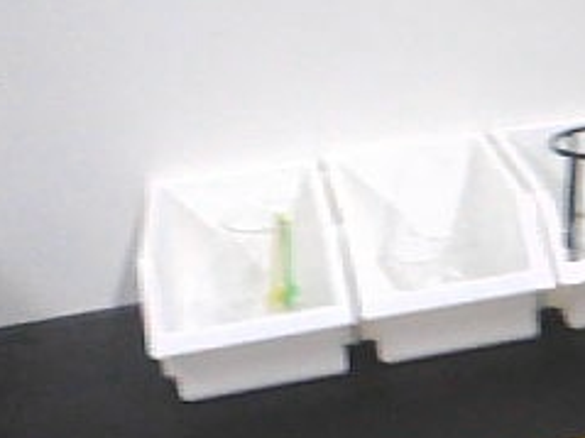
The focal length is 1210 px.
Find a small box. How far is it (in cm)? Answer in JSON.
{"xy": [243, 294], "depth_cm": 104.8}
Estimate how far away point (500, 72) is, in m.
1.10
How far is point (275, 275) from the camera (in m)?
1.02
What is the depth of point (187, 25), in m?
1.02
